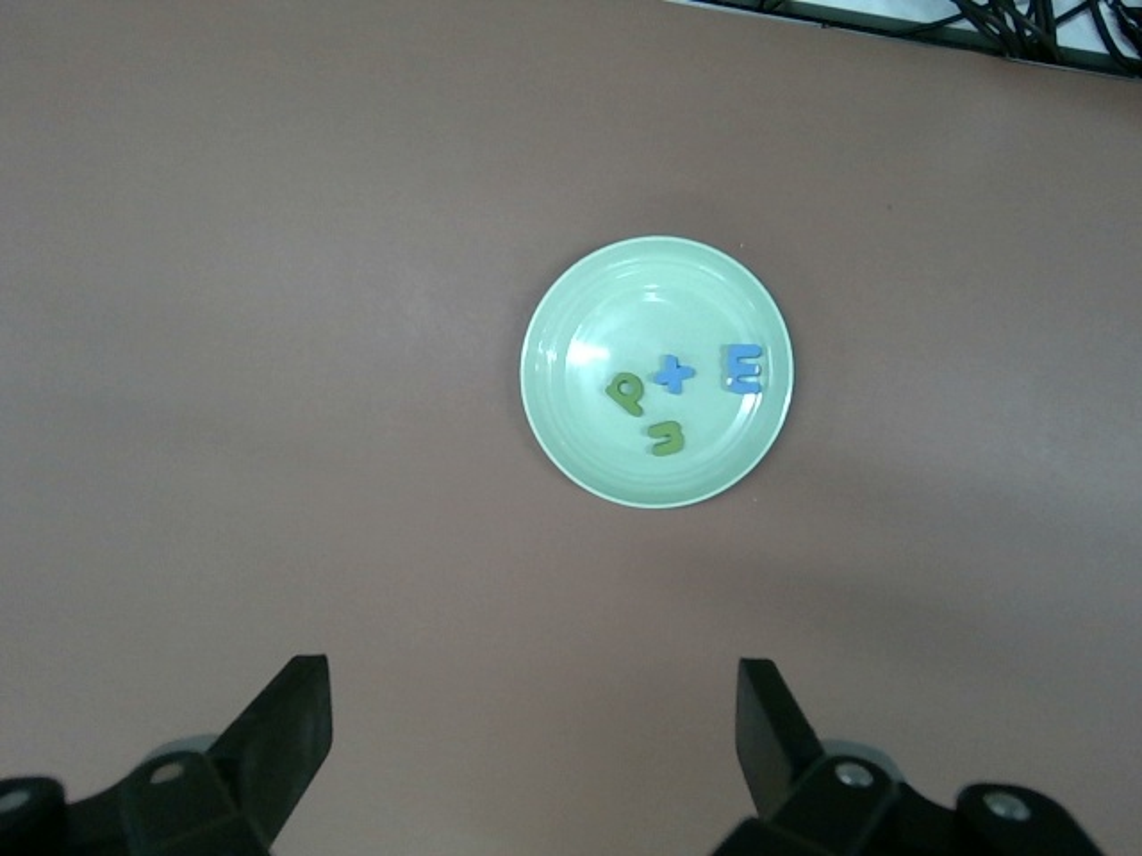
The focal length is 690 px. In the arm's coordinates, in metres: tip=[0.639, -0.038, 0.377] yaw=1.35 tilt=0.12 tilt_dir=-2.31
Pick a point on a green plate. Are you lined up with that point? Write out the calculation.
Green plate: at (648, 302)
Where the gripper would land: (613, 504)
Error right in the picture ≈ 0.028 m
Error up in the picture ≈ 0.152 m
Picture right, in the arm's axes = (cos(yaw), sin(yaw)) = (cos(1.35), sin(1.35)) = (0.219, 0.976)
Picture up, in the arm's axes = (-sin(yaw), cos(yaw)) = (-0.976, 0.219)
Move = error right * picture right + error up * picture up = 0.028 * (0.219, 0.976) + 0.152 * (-0.976, 0.219) = (-0.142, 0.061) m
New position = tip + move = (0.639, -0.038) + (-0.142, 0.061) = (0.497, 0.023) m
Distance to move = sqrt((-0.142)^2 + 0.061^2) = 0.155 m
Lined up (within 0.02 m)? 0.155 >= 0.02, so no
